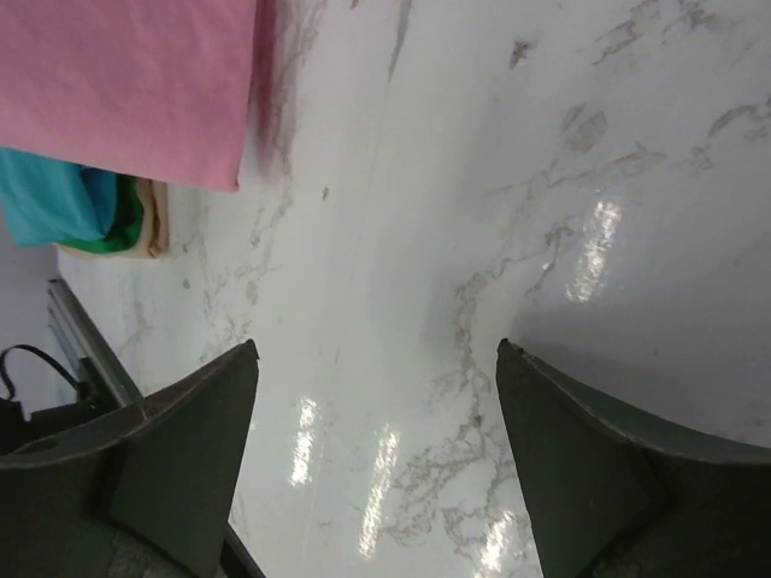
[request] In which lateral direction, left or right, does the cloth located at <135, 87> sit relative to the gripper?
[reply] left
